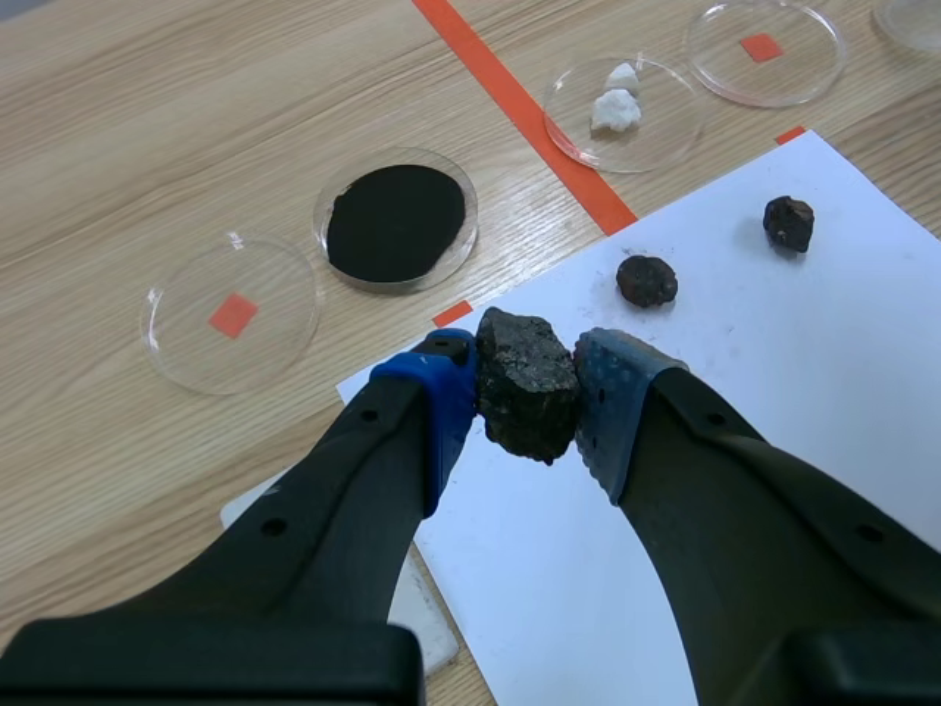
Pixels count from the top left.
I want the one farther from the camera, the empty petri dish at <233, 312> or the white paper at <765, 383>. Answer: The empty petri dish
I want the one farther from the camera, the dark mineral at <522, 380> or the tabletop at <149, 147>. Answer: The tabletop
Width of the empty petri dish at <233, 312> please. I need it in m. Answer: 0.094 m
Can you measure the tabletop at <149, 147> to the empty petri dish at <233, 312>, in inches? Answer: 5.8 in
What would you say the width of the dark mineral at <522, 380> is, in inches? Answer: 1.0 in
